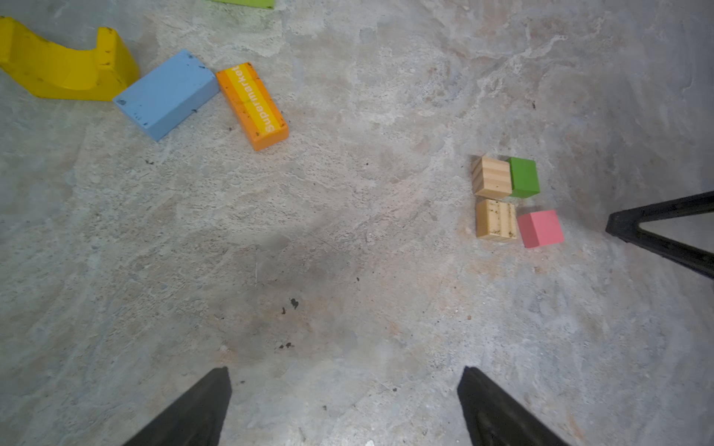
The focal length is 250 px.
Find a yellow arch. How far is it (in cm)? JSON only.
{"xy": [57, 65], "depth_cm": 16.0}
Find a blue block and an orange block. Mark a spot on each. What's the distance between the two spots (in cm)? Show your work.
Blue block: pixel (166, 94), depth: about 17.2 cm
Orange block: pixel (253, 106), depth: about 18.5 cm
Offset across the image: about 5.5 cm
Depth offset = 18.5 - 17.2 = 1.3 cm
Straight-line distance = sqrt(offset across the image^2 + depth offset^2) = sqrt(5.5^2 + 1.3^2) = 5.7 cm
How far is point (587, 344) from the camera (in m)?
0.228
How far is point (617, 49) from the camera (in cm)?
34.0
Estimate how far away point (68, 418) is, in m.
0.136
